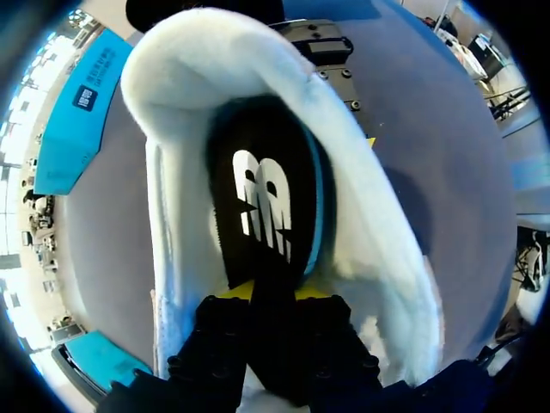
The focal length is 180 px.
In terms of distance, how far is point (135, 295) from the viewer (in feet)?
0.564

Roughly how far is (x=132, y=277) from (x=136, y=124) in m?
0.208

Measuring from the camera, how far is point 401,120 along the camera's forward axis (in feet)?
0.375

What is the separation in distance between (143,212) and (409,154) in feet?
0.880

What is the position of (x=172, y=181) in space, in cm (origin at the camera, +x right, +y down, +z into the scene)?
(-3.8, -1.1, 6.0)

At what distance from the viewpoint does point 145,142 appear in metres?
0.171

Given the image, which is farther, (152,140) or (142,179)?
(142,179)

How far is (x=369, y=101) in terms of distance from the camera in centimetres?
12.1

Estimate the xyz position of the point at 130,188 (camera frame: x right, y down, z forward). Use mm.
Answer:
(-179, -27, 174)

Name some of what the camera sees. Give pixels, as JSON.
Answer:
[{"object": "black insole", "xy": [265, 197]}]

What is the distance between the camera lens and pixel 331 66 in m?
0.072

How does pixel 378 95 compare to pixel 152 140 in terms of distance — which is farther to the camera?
pixel 378 95

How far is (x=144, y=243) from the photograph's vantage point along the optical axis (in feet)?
0.542

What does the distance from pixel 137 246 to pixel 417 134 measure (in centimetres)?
31.1

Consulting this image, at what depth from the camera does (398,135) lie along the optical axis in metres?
0.115

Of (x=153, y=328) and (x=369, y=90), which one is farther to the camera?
(x=153, y=328)

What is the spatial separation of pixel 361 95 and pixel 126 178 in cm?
27.9

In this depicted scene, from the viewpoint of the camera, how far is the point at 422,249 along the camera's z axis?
0.110 meters
